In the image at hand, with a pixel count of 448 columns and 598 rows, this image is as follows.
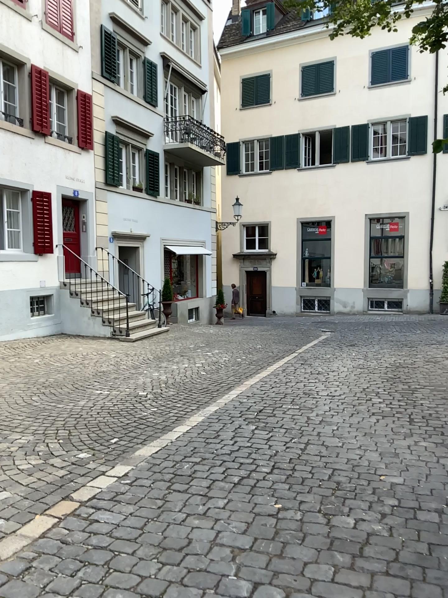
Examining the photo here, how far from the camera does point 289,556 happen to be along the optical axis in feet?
7.81

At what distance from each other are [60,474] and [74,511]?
0.58m

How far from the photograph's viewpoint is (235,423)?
4.59 m

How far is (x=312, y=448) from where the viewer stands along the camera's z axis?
3.89 meters

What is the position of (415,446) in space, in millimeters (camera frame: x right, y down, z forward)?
(1495, 1168, 3898)

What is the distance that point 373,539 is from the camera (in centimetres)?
254

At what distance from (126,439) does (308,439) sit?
1.51 meters

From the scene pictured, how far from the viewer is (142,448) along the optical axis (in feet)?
12.9

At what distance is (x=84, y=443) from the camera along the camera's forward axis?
3.99 meters

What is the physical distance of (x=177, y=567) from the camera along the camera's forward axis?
2.29m

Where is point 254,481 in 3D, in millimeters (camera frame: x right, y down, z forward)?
(194, 1212, 3275)

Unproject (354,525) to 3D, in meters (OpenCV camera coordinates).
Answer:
(0.70, 1.23, 2.68)

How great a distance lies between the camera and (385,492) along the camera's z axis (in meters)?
3.08

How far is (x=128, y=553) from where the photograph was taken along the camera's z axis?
241 centimetres
